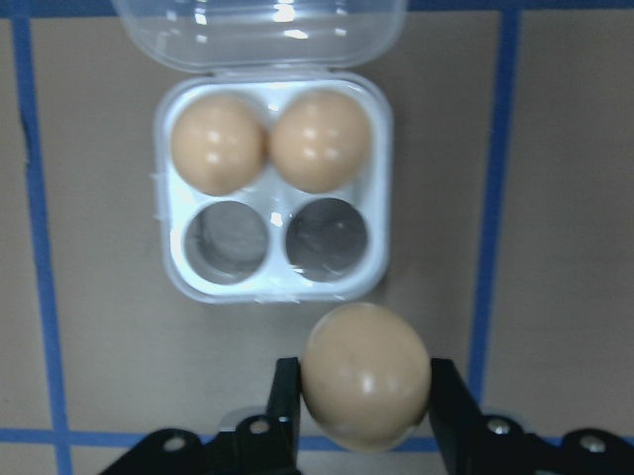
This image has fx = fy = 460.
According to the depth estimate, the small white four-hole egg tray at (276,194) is 20.8 cm from the camera.
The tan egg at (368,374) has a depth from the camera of 12.9 cm.
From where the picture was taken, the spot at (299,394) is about 13.9 cm away.
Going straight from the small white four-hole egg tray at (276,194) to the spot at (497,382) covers 16.3 cm.
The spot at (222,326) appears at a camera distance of 25.5 cm.
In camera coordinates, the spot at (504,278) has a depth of 24.5 cm.
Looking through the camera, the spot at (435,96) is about 22.8 cm away.
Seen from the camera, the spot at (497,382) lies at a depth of 25.6 cm.
